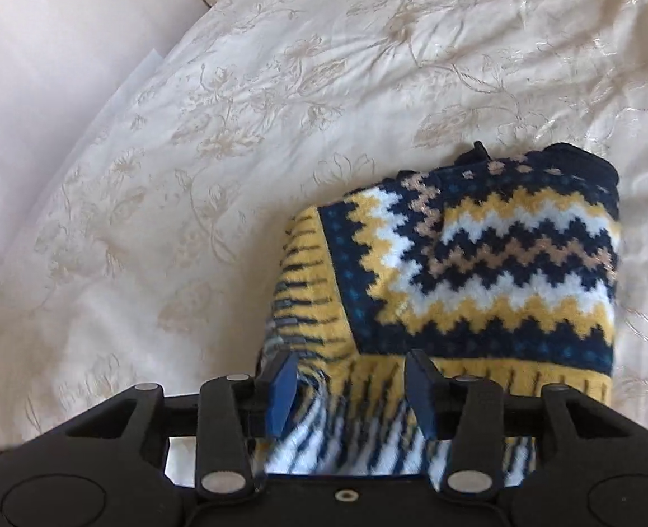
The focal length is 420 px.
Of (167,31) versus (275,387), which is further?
(167,31)

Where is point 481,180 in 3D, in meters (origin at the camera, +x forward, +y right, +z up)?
(0.229, 0.092, 0.049)

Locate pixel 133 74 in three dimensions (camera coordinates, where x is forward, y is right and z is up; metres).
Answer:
(1.235, -0.673, 0.655)

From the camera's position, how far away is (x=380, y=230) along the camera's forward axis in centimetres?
24.2

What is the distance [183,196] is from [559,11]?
0.44 meters

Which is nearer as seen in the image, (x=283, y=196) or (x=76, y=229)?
(x=283, y=196)

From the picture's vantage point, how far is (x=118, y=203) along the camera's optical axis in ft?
1.41

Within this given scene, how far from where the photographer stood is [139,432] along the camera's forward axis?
70 millimetres

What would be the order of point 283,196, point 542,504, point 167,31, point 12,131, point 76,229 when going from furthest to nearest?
1. point 167,31
2. point 12,131
3. point 76,229
4. point 283,196
5. point 542,504

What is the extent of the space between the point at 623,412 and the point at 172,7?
1.70 m

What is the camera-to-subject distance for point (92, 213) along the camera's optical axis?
441 millimetres

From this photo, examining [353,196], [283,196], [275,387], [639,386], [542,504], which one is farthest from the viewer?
[283,196]

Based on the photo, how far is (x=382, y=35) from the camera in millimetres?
403

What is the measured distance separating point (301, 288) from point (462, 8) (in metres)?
0.37

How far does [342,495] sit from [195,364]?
26.1 centimetres

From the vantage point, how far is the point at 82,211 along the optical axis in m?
0.45

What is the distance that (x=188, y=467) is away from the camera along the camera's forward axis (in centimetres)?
23.3

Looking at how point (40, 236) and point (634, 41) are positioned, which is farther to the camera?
point (40, 236)

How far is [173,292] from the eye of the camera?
13.12 inches

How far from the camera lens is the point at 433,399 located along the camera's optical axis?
94 millimetres

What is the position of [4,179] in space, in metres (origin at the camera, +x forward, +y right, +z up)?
(0.946, -0.952, 0.247)

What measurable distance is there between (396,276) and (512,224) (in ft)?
0.23

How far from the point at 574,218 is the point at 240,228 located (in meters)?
0.25
